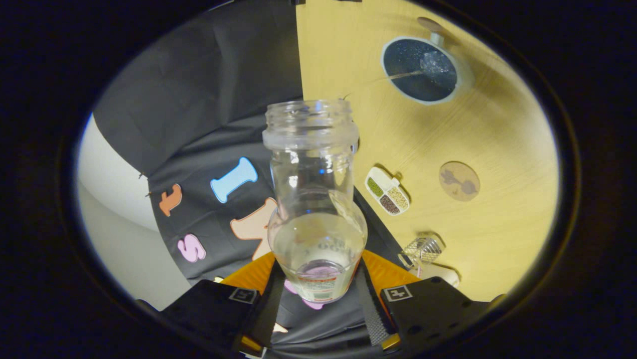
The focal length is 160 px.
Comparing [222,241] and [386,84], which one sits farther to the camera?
[222,241]

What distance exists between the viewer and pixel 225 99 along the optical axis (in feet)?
2.352

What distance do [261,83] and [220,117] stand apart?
347 millimetres

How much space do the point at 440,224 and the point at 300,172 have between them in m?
0.393

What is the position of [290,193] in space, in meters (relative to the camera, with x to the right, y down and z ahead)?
(-0.013, 0.007, 0.077)

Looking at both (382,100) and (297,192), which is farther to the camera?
(382,100)

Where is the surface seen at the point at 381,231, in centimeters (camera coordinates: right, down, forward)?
(29.4, 27.8, 69.3)

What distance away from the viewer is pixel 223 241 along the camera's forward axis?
2.365 ft

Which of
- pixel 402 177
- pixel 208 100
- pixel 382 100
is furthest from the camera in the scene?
pixel 208 100

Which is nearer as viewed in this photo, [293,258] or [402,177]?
[293,258]

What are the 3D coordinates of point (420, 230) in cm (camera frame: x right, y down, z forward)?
(29.1, 16.6, 38.6)

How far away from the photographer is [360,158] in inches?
19.45

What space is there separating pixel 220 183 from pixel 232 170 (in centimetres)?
11.2

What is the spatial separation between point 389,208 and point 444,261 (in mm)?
274

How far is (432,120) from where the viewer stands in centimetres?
20.7

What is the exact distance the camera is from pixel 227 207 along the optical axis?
2.536 feet

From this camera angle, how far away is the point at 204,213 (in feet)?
2.562

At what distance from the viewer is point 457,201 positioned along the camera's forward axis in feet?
0.756

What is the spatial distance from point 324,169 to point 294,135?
2.1 cm

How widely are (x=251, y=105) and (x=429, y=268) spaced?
4.134ft

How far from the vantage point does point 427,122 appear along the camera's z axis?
0.722 ft

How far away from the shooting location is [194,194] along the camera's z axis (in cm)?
82.4

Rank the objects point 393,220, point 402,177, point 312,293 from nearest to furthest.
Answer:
point 312,293 < point 402,177 < point 393,220
